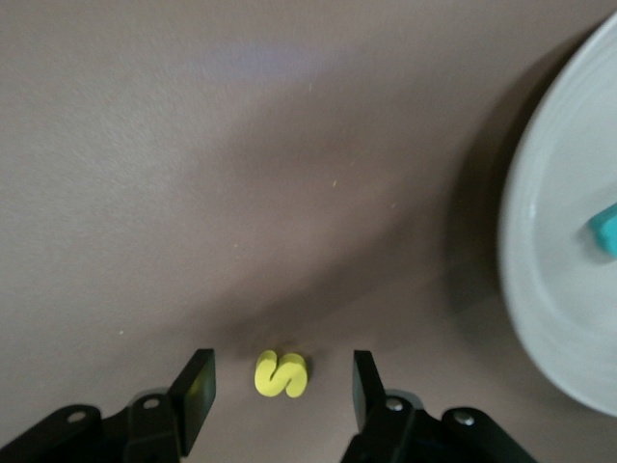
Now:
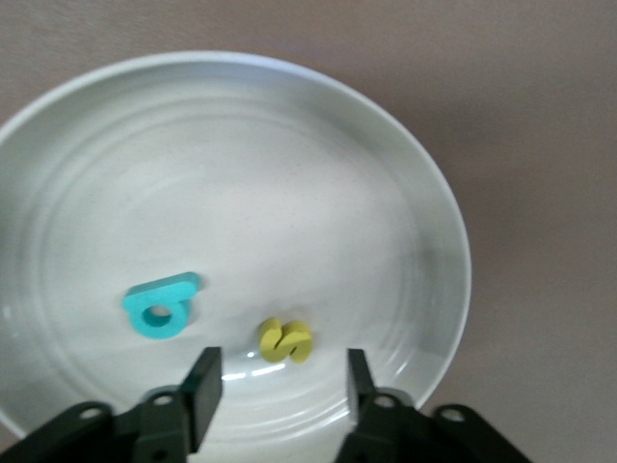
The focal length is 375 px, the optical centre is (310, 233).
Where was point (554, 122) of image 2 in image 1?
out of view
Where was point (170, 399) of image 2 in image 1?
on the gripper
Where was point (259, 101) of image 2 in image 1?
out of view
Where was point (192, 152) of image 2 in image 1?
out of view
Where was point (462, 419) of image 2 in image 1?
on the gripper
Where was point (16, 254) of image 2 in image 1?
[520, 204]
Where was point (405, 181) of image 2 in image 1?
out of view
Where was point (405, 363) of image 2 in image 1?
out of view
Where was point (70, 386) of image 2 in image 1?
[550, 332]
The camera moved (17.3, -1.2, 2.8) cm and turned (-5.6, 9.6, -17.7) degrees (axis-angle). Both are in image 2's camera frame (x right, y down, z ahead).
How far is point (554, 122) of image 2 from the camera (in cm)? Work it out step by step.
Match in image 1: out of view, so can't triangulate
Depth ≈ 16.1 cm
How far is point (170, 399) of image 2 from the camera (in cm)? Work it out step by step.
Match in image 1: it moves with the camera, so can't triangulate
Depth ≈ 11.5 cm
